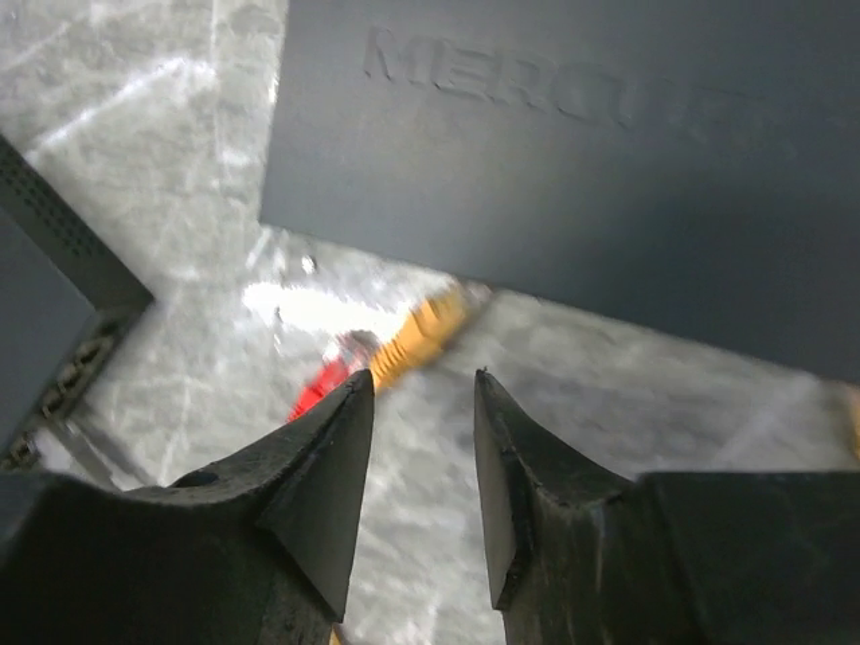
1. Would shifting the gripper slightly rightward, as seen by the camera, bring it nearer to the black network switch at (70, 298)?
no
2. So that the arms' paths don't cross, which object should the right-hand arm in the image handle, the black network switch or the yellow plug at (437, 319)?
the yellow plug
